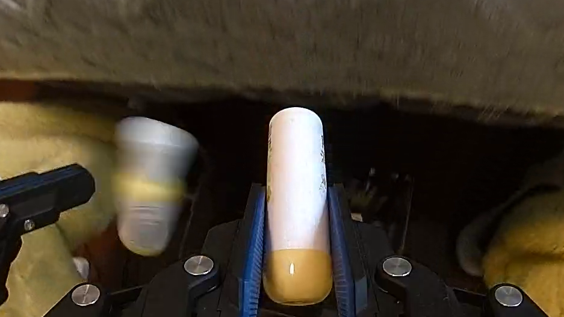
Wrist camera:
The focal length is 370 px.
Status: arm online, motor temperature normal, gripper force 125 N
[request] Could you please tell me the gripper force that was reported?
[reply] 125 N
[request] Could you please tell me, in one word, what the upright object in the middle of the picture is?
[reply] Tube
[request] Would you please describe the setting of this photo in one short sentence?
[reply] It is a dark, cluttered area with a grey surface along the top and yellowish material at the sides.
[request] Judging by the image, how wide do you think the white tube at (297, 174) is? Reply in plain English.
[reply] Roughly 1.8 centimetres.
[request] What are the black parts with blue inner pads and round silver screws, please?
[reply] Gripper fingers
